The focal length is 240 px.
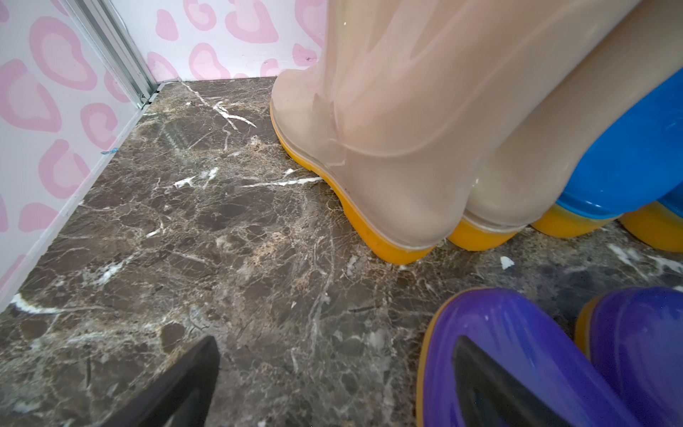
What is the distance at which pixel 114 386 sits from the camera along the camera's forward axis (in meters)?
0.142

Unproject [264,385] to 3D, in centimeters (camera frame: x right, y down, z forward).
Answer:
(-4.0, 9.4, 13.9)

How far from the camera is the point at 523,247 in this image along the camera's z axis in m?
0.183

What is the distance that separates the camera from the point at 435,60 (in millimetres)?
81

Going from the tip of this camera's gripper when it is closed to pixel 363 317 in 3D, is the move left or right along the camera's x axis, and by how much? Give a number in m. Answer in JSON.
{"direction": "right", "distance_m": 0.020}

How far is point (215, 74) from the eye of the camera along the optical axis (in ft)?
1.261

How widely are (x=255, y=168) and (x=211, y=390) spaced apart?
189 millimetres

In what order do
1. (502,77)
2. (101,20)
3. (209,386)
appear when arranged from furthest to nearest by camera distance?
(101,20), (209,386), (502,77)

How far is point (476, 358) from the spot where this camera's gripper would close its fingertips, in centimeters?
5.0

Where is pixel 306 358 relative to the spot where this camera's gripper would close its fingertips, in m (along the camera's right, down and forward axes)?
(-0.017, 0.033, 0.051)

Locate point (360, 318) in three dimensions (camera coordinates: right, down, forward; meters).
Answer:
(0.018, 0.065, 0.158)

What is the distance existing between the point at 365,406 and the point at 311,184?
163 mm

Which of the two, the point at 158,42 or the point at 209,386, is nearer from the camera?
the point at 209,386

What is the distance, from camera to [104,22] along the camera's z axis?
0.314 meters

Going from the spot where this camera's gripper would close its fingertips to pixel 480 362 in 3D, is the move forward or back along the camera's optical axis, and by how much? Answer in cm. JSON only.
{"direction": "back", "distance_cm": 1.8}

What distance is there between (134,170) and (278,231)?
0.579 ft

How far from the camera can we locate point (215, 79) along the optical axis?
351 mm

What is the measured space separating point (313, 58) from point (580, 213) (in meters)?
0.365

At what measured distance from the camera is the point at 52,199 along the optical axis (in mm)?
274

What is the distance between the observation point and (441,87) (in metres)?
0.083

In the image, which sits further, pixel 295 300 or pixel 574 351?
pixel 295 300

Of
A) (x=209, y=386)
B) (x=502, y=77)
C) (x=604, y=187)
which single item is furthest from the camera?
(x=604, y=187)

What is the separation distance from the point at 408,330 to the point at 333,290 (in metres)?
0.055

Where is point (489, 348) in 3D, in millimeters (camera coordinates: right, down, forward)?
(71, 58, 109)

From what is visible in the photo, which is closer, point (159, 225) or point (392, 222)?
point (392, 222)

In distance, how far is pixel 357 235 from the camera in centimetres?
19.3

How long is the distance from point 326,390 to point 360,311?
0.151ft
